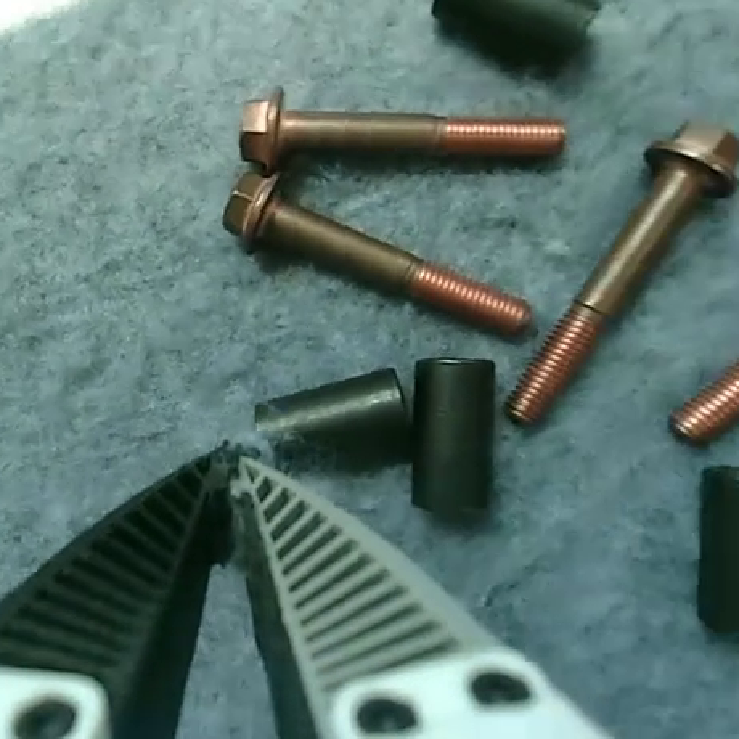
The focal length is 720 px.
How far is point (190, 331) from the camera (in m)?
0.186
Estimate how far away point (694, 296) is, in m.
0.166
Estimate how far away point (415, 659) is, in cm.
7.8
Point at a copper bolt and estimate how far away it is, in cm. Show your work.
Pixel: (259, 217)
Opposite edges: (231, 196), (506, 335)
Size in pixels = sqrt((506 - 231)^2 + (335 - 196)^2) = 308 px
Physical size: about 7.2 cm
Distance = focal length * physical size / size in pixels = 720 * 7.2 / 308 = 16.8 cm
